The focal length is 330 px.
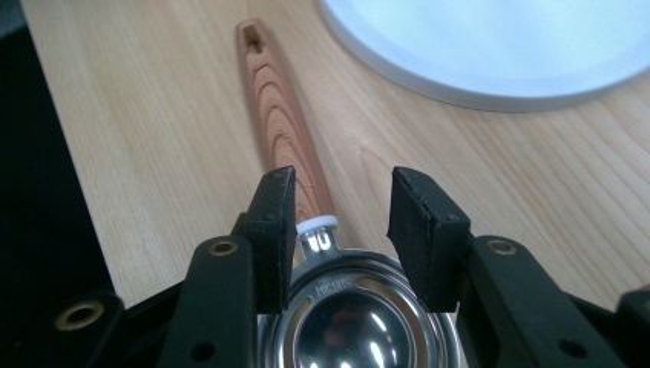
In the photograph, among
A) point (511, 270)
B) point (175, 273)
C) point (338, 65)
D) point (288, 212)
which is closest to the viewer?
point (511, 270)

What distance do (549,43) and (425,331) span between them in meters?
0.150

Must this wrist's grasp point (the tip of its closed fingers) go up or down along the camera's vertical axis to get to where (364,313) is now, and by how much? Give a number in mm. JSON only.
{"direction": "down", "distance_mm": 41}

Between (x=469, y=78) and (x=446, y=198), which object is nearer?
(x=446, y=198)

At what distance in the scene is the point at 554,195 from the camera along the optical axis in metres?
0.147

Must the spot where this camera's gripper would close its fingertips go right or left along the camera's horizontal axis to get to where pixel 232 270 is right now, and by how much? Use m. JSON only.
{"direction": "left", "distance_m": 0.026}

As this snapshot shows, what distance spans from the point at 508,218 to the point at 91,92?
220 mm

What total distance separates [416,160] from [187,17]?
0.511ft

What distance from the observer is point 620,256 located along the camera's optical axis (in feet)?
0.449

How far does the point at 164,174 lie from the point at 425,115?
13.1 centimetres

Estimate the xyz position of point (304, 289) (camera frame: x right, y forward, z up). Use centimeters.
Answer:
(-0.7, 12.3, -3.9)

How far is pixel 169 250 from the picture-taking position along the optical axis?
148 millimetres

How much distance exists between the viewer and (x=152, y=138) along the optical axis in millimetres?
168

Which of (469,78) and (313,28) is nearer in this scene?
(469,78)

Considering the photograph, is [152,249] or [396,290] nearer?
[396,290]

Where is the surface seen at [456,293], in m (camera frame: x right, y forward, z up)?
(0.031, 0.077, -0.026)

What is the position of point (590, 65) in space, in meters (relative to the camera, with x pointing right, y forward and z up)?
(0.127, 0.157, 0.056)

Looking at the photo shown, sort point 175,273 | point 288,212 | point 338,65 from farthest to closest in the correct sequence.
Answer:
point 338,65
point 175,273
point 288,212

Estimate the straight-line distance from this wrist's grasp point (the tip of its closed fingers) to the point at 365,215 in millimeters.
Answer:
38

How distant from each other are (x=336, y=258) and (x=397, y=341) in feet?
0.121

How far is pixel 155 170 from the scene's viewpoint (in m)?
0.162

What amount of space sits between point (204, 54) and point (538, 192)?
7.21 inches

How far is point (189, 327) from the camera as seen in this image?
2.00 inches

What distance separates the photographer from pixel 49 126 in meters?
0.195

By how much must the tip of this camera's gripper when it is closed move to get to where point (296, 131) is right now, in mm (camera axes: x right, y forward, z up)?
(-21, 32, 29)

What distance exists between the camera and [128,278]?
0.145 meters

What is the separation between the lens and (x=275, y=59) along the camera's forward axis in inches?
6.45
